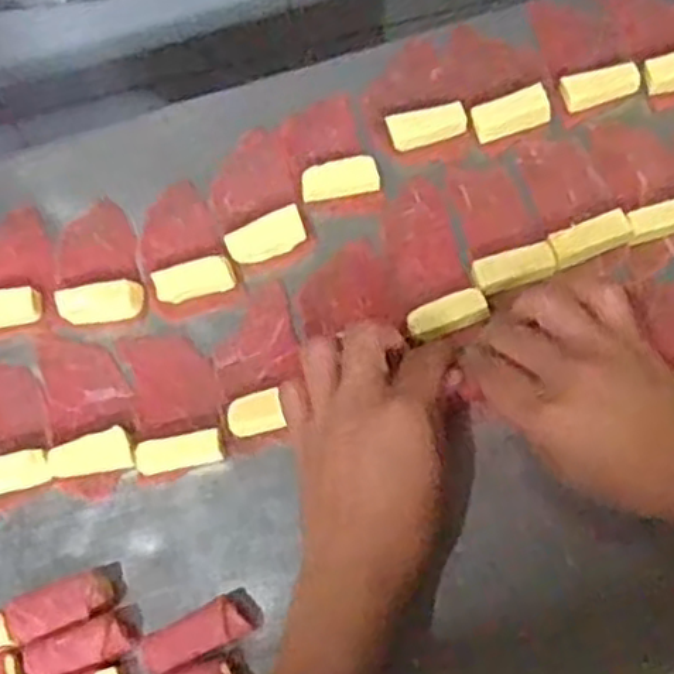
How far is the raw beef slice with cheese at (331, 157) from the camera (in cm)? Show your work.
Edge pixels: (315, 104), (344, 200)
True span ≈ 6.2 cm
Apparent span = √((344 − 315)² + (200 − 104)²) = 100 px
Focal length ≈ 910 px
Distance = focal length × true span / apparent span = 910 × 6.2 / 100 = 56.4 cm
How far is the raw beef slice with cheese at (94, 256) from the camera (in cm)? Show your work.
Edge pixels: (103, 201), (102, 323)
True span ≈ 7.4 cm
Apparent span = √((103 − 102)² + (323 − 201)²) = 122 px
Distance = focal length × true span / apparent span = 910 × 7.4 / 122 = 55.2 cm
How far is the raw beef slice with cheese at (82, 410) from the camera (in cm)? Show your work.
Edge pixels: (77, 340), (101, 494)
True span ≈ 9.0 cm
Apparent span = √((101 − 77)² + (494 − 340)²) = 156 px
Distance = focal length × true span / apparent span = 910 × 9.0 / 156 = 52.5 cm
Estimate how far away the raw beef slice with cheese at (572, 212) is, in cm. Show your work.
Edge pixels: (538, 141), (587, 261)
True span ≈ 7.9 cm
Apparent span = √((587 − 538)² + (261 − 141)²) = 130 px
Distance = focal length × true span / apparent span = 910 × 7.9 / 130 = 55.3 cm
